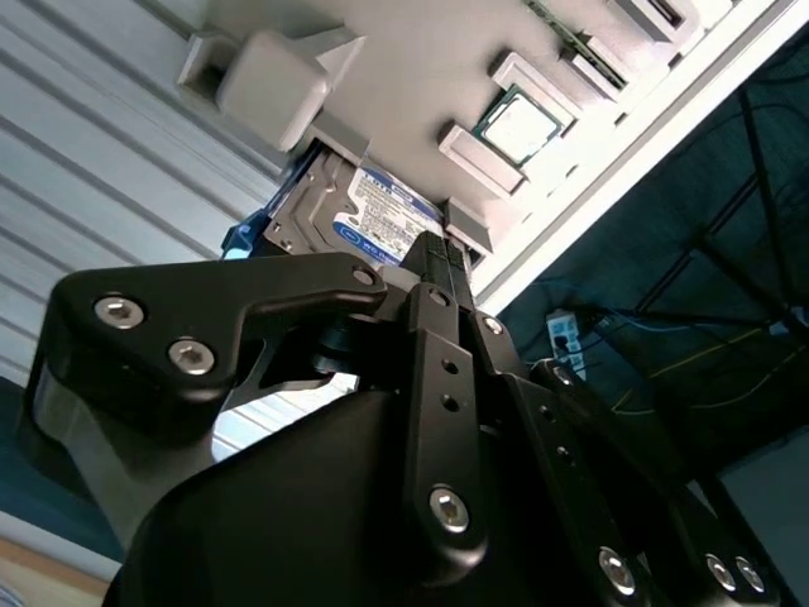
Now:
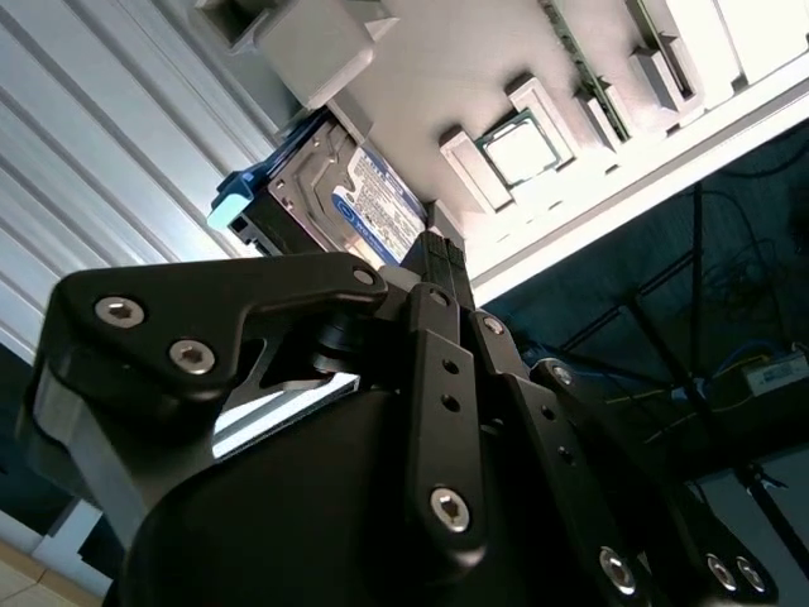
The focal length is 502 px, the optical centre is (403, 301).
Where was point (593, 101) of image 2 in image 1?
[578, 58]
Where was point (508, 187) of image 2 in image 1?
[517, 167]
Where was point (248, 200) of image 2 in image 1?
[247, 251]
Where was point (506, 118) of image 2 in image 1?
[496, 100]
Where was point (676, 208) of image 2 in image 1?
[727, 133]
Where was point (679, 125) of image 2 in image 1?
[681, 54]
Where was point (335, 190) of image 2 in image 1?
[336, 218]
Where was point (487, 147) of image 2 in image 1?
[485, 133]
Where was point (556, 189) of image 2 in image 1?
[567, 154]
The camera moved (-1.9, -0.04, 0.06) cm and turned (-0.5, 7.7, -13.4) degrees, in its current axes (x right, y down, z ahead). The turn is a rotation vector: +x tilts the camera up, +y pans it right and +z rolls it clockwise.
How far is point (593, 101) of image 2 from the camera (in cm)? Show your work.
Match in image 1: (578, 58)
Lens distortion: small
With the camera's turn undone = (578, 58) rotated by (0.5, -7.7, 13.4) degrees = (556, 101)
Shift in x = 556 - 593 = -37 px
Pixels from centre = 556 - 403 = 153 px
Depth = (focal length * move right - pixels from centre * move ahead) / shift = (502 * (-1.9) - 153 * 0.06) / (-37) = (-953.8 - 9.18) / (-37) = -962.98 / (-37) = 26.0 cm
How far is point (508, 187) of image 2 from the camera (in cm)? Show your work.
Match in image 1: (517, 167)
Lens distortion: small
With the camera's turn undone = (517, 167) rotated by (0.5, -7.7, 13.4) degrees = (476, 187)
Shift in x = 476 - 508 = -32 px
Pixels from centre = 476 - 403 = 73 px
Depth = (focal length * move right - pixels from centre * move ahead) / shift = (502 * (-1.9) - 73 * 0.06) / (-32) = (-953.8 - 4.38) / (-32) = -958.18 / (-32) = 29.9 cm
